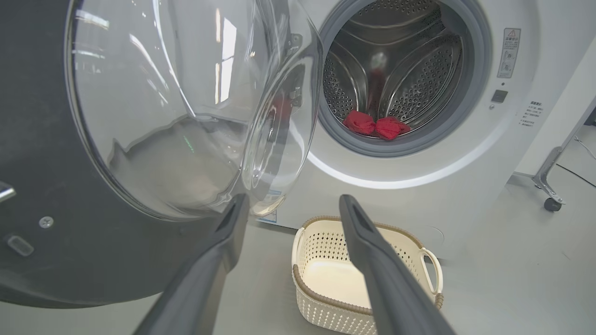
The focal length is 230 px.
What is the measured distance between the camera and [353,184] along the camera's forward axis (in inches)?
20.98

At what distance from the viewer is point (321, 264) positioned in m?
0.59

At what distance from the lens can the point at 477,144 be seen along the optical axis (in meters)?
0.44

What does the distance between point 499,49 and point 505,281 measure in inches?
23.69

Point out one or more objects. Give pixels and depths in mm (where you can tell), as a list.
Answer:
- castor wheel [552, 204]
- perforated drum [400, 78]: 696 mm

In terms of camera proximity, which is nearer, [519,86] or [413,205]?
[519,86]

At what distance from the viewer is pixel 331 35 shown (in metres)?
0.40

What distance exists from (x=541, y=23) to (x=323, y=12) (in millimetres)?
342

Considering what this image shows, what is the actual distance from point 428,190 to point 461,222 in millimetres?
126

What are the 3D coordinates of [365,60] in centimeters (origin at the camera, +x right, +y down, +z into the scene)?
(21.9, -38.7, 72.2)

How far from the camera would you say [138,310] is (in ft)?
1.51

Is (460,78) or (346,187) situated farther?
(346,187)

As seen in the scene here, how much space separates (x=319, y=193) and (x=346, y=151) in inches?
4.98

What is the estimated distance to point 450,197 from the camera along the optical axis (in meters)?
0.50

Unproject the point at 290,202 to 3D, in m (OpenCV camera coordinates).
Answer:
(-0.018, 0.061, 0.606)

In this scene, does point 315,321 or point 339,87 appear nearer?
point 315,321

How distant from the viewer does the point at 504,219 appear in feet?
2.69

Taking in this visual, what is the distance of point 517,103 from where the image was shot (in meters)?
0.39
